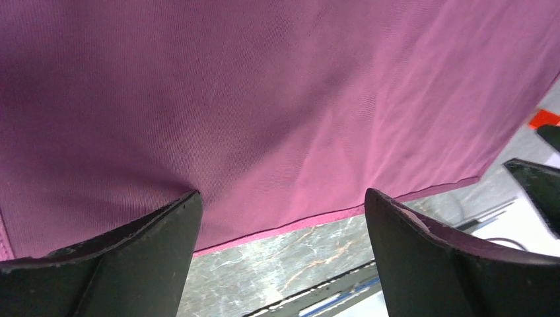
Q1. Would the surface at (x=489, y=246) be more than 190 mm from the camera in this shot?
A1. No.

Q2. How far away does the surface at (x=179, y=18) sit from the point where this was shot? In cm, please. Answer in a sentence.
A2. The estimated depth of the surface at (x=179, y=18) from the camera is 9.9 cm.

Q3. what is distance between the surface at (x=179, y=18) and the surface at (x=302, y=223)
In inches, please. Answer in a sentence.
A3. distance from the surface at (x=179, y=18) to the surface at (x=302, y=223) is roughly 6.6 in

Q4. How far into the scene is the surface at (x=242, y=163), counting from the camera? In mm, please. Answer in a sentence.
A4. The surface at (x=242, y=163) sits 153 mm from the camera.

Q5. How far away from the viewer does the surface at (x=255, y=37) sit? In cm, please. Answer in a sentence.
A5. Along the camera's viewing axis, the surface at (x=255, y=37) is 11.8 cm out.

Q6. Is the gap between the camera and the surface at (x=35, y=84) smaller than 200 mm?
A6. Yes.

